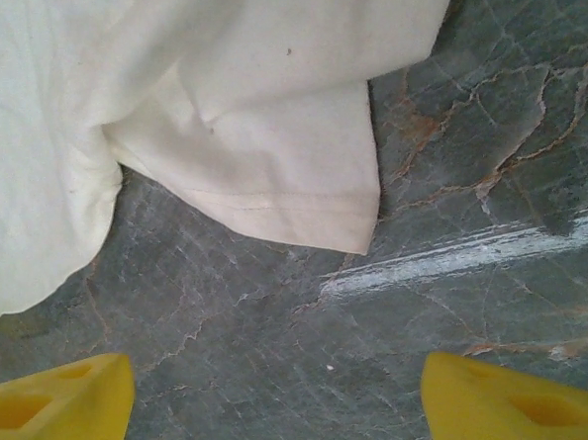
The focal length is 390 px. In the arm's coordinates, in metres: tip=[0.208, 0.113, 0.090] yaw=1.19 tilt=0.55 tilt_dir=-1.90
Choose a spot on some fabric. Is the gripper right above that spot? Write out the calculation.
Fabric: at (228, 95)
Going straight down, the gripper lands at: (377, 239)
Gap right in the image ≈ -0.067 m
Gap up in the image ≈ 0.049 m
Image right, in the arm's axes = (cos(yaw), sin(yaw)) = (cos(1.19), sin(1.19)) = (0.372, 0.928)
Image up, in the arm's axes = (-sin(yaw), cos(yaw)) = (-0.928, 0.372)
Move = gap right * image right + gap up * image up = -0.067 * (0.372, 0.928) + 0.049 * (-0.928, 0.372) = (-0.070, -0.044) m
Target = tip + move = (0.208, 0.113) + (-0.070, -0.044) = (0.138, 0.069) m
Distance to move = sqrt((-0.070)^2 + (-0.044)^2) = 0.083 m
Lined up (within 0.02 m)? 0.083 >= 0.02, so no
